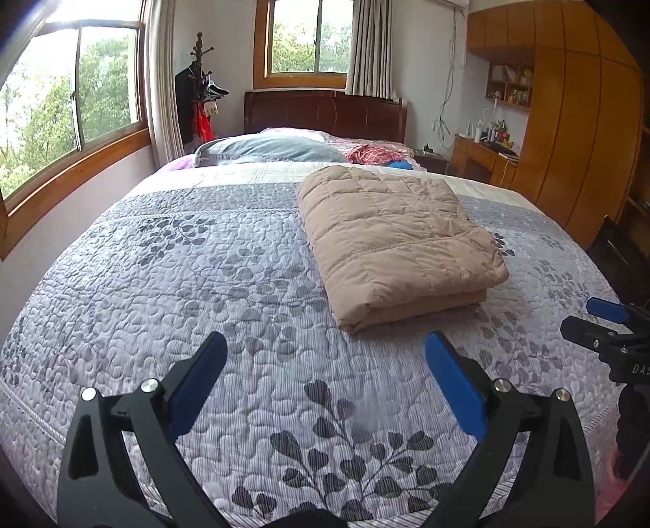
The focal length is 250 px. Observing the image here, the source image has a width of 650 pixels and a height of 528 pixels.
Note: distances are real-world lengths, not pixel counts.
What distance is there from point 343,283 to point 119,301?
307 millimetres

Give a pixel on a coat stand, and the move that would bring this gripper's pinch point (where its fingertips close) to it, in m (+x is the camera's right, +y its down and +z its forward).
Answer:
[199,85], offset (-1.101, -1.604, 1.390)

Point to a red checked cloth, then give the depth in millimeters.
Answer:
(374,154), 1557 millimeters

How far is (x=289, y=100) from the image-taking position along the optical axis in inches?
85.47

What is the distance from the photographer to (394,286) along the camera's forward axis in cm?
22.6

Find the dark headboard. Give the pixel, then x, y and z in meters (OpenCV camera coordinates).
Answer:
(325,112), at (-0.003, -1.627, 2.265)

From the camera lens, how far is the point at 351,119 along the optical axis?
2311 millimetres

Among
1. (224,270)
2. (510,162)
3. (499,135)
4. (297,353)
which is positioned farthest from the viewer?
(499,135)

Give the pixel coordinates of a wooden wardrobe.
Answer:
(577, 134)

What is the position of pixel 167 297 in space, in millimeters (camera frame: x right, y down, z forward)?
(-205, 41, 270)

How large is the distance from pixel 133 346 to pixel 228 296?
5.40 inches

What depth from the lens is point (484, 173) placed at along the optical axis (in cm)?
203.4

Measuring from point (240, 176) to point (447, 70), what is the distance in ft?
9.566

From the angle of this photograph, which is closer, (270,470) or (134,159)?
(270,470)

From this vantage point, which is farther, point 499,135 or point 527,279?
point 499,135

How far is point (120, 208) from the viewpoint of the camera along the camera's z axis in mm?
467

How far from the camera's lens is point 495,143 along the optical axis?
2157mm

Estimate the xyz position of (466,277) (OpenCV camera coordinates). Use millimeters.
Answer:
(153, 12, 238)

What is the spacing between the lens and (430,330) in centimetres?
26.2

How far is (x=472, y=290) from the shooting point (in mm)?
248

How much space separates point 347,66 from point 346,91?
386 mm
